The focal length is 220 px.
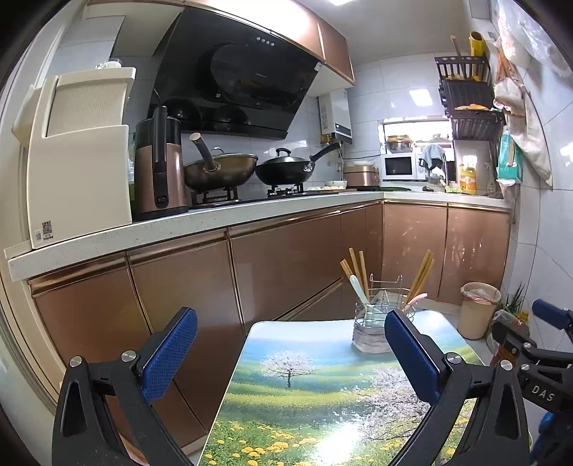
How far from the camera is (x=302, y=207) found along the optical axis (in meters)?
0.743

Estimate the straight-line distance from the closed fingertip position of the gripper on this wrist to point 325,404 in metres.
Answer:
0.348

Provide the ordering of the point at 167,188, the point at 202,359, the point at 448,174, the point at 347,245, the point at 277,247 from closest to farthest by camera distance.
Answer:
1. the point at 167,188
2. the point at 202,359
3. the point at 277,247
4. the point at 347,245
5. the point at 448,174

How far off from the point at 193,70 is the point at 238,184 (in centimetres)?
55.6

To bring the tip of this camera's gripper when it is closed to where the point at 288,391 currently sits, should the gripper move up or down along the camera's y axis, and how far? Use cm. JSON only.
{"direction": "down", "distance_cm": 26.6}

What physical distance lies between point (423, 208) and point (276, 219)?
1039 mm

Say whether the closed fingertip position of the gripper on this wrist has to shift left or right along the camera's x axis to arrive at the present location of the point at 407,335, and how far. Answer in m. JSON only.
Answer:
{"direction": "right", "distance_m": 0.052}

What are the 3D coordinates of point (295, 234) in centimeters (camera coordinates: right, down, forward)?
(1.5, -3.2, 74.1)

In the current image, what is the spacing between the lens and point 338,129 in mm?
1652

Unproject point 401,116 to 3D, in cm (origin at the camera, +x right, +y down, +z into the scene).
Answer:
(100.0, -115.2, 156.9)

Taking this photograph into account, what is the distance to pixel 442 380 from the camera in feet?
0.177

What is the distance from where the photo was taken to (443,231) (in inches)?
44.63

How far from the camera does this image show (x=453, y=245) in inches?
43.58

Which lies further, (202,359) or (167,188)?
(202,359)

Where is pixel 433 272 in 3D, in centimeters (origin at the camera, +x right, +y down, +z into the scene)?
(94.0, 19.1, 123.5)

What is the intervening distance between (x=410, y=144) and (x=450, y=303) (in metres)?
1.362

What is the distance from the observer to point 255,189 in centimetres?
129.5

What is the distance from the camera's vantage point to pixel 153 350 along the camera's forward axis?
7.4cm

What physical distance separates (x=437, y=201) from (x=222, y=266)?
4.135 feet

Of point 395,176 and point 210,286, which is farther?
point 395,176

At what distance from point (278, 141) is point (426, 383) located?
1.519m

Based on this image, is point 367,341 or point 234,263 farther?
point 234,263

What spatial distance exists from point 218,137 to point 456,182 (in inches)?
72.83

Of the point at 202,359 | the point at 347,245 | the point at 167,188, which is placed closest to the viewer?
the point at 167,188

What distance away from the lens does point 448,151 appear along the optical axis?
1455mm

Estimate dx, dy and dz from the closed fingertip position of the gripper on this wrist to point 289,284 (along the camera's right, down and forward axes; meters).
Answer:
(-0.004, 0.103, 0.619)

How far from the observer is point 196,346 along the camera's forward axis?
19.68 inches
